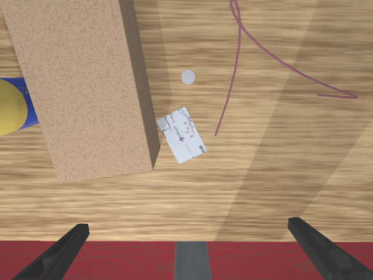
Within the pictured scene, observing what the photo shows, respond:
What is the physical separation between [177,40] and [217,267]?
141.6 cm

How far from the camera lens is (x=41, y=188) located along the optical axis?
16.19 inches

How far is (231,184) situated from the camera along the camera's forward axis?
412mm

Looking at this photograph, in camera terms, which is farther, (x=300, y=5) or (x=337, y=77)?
(x=337, y=77)

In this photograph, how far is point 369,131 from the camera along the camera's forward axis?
0.386 m

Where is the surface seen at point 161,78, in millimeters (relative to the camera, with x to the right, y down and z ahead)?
(-38, -97, 360)

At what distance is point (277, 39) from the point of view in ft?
1.132

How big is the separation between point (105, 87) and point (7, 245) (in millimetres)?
1589

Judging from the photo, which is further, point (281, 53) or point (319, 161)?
point (319, 161)

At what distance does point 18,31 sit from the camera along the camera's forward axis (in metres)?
0.250

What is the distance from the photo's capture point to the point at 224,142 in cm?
39.0

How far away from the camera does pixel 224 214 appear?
429 millimetres

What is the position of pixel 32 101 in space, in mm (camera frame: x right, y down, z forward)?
(-182, -45, 271)

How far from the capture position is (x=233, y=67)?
1.167ft

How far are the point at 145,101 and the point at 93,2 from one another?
0.406 ft

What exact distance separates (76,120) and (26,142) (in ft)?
0.581

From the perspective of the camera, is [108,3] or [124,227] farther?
[124,227]
